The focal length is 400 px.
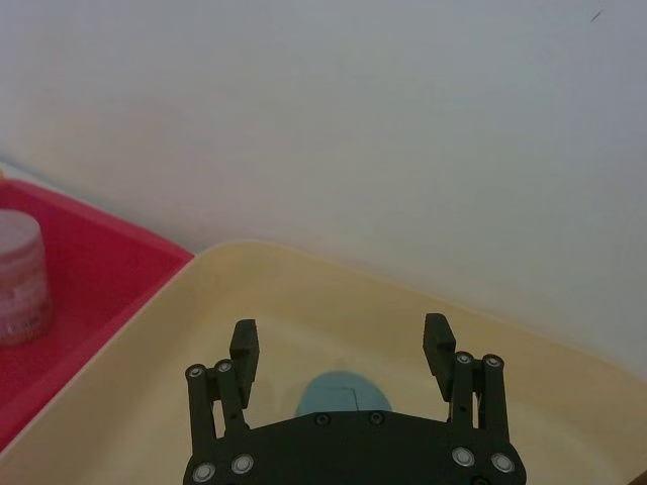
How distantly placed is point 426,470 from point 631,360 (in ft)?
1.062

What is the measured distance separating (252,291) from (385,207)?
0.419 ft

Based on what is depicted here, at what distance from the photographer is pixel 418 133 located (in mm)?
281

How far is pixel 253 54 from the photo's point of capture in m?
0.290

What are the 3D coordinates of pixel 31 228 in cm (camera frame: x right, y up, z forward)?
(-18.1, 0.8, 24.2)

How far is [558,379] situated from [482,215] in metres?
0.142

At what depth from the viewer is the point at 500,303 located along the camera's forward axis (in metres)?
0.326

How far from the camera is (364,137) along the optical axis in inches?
11.62

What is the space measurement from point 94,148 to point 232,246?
0.205 metres

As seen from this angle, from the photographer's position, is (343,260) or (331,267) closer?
(331,267)

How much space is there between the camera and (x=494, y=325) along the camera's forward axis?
0.297m

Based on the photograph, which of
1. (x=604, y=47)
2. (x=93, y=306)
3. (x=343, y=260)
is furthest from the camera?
(x=343, y=260)

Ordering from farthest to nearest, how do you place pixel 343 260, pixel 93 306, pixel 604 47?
pixel 343 260
pixel 93 306
pixel 604 47

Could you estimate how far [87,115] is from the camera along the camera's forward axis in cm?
37.2

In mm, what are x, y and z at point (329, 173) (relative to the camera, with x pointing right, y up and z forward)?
(3, 56, 319)

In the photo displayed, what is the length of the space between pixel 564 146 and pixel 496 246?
0.280ft

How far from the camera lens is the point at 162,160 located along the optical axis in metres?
0.368

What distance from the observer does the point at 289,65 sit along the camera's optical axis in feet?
0.936

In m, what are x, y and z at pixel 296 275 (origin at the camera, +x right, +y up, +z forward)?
(-0.022, -0.026, 0.314)

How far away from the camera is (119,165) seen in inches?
15.28

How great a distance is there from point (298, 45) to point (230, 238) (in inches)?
7.40

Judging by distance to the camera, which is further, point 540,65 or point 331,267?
point 331,267
